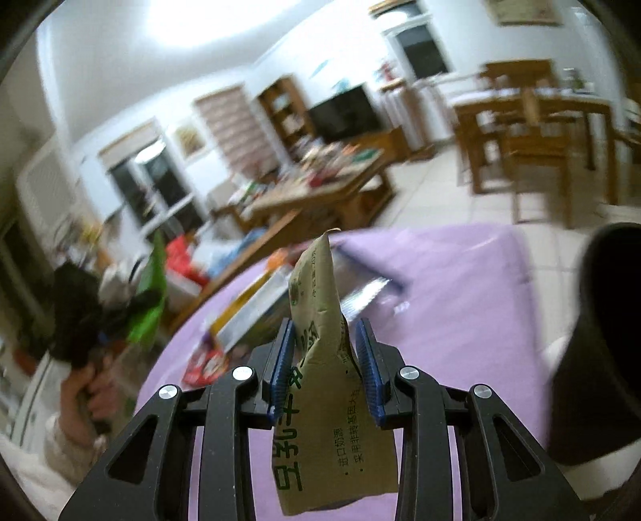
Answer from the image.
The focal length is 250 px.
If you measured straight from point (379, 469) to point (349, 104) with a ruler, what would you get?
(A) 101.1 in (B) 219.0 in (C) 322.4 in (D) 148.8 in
(D)
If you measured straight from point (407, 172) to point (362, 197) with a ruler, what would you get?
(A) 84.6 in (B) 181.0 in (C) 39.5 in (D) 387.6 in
(C)
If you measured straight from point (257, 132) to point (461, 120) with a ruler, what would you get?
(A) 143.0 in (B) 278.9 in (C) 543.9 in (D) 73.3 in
(A)
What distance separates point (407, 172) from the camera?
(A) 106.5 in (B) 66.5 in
(A)
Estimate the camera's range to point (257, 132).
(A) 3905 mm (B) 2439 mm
(A)
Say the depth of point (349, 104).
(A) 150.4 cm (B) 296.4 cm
(B)
